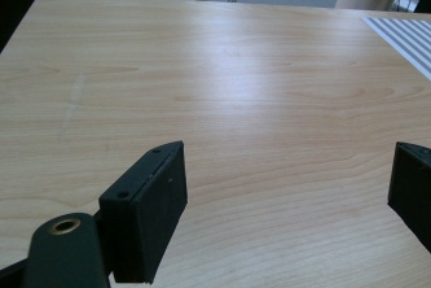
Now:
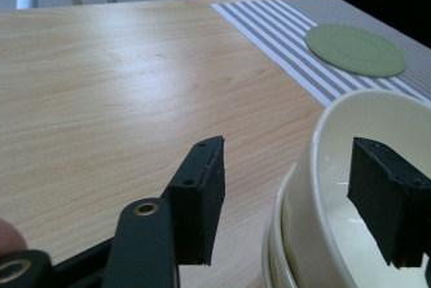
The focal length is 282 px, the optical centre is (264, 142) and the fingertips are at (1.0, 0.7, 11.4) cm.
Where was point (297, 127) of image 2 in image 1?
out of view
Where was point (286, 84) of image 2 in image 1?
out of view
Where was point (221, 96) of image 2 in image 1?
[387, 105]
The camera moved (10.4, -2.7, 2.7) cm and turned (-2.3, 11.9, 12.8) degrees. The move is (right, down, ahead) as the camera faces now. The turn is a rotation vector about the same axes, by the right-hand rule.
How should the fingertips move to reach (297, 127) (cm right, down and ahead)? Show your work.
In image 1: out of view, so can't triangulate
Estimated depth: about 29.3 cm
Right of the camera = (x - centre x) * depth / focal length = (297 - 264) * 29.3 / 282 = 3.4 cm
Down from the camera = (y - centre y) * depth / focal length = (127 - 142) * 29.3 / 282 = -1.6 cm
From the fingertips = (right, down, depth) - fingertips = (3.4, -1.6, 29.3) - (1.0, 0.7, 11.4) = (2.4, -2.3, 17.9) cm
Between the fingers? no
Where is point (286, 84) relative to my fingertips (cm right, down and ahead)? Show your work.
In image 1: out of view, so can't triangulate
Estimated depth: about 34.5 cm
Right of the camera = (x - centre x) * depth / focal length = (286 - 264) * 34.5 / 282 = 2.7 cm
Down from the camera = (y - centre y) * depth / focal length = (84 - 142) * 34.5 / 282 = -7.1 cm
From the fingertips = (right, down, depth) - fingertips = (2.7, -7.1, 34.5) - (1.0, 0.7, 11.4) = (1.7, -7.8, 23.1) cm
Between the fingers? no
